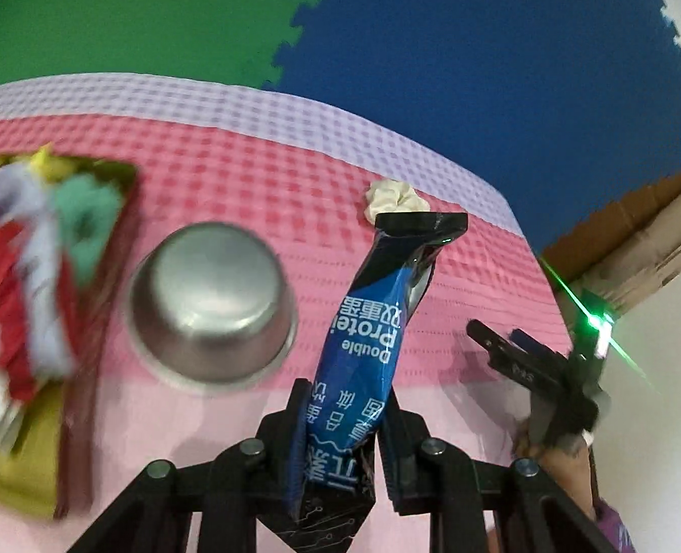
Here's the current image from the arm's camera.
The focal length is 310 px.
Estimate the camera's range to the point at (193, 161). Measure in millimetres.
277 mm.
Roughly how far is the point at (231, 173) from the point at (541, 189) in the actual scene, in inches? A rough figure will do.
29 in.
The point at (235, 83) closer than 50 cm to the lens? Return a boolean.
True
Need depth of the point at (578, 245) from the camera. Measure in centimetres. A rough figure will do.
112 cm.
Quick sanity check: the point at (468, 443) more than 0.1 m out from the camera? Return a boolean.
True
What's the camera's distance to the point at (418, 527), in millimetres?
178 mm.
